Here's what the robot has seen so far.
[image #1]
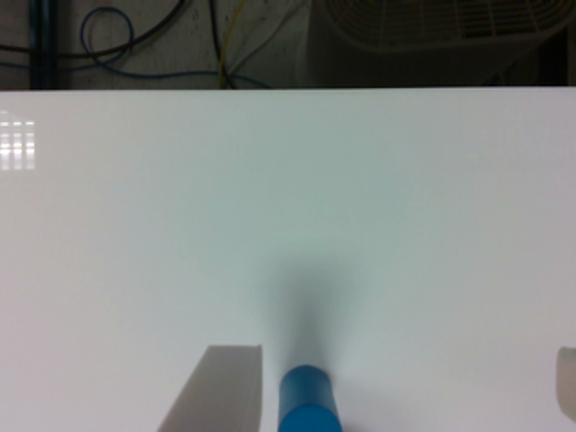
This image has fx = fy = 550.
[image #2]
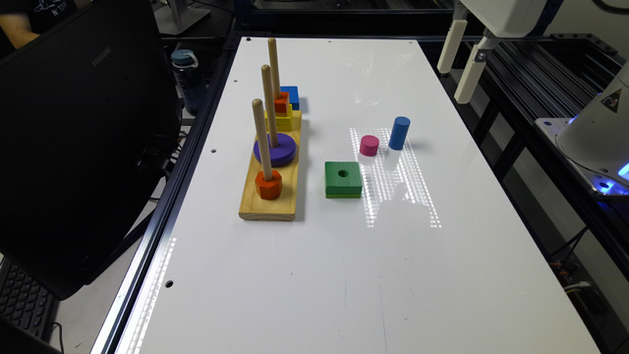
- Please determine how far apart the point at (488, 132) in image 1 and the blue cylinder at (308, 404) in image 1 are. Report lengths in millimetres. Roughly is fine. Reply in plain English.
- Measured point to point, the point at (488, 132) in image 1 and the blue cylinder at (308, 404) in image 1 are 170mm apart.
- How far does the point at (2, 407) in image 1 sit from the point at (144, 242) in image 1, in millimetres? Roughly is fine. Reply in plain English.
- The straight-line distance between the point at (144, 242) in image 1 and the point at (2, 407) in image 1 is 117mm.
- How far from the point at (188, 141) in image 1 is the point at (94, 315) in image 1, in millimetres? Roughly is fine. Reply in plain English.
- The real-world distance between the point at (94, 315) in image 1 and the point at (188, 141) in image 1 is approximately 106mm.
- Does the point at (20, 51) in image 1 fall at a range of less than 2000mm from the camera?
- yes
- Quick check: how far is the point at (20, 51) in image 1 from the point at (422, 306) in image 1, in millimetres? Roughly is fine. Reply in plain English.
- The point at (20, 51) in image 1 and the point at (422, 306) in image 1 are 1220mm apart.
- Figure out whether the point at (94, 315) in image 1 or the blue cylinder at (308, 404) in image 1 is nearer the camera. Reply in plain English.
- From the camera's viewpoint, the closer of the blue cylinder at (308, 404) in image 1 and the point at (94, 315) in image 1 is the blue cylinder at (308, 404) in image 1.
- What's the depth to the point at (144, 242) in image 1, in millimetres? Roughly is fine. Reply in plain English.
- From the lens, the point at (144, 242) in image 1 is about 298mm away.
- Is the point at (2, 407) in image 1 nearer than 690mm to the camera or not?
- yes
